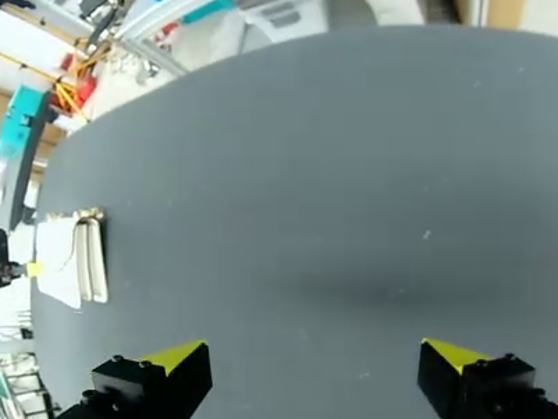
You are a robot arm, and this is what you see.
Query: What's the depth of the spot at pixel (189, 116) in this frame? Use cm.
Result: 37.5 centimetres
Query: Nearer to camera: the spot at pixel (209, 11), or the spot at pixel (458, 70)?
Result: The spot at pixel (458, 70)
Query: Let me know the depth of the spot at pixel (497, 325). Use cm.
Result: 17.1 centimetres
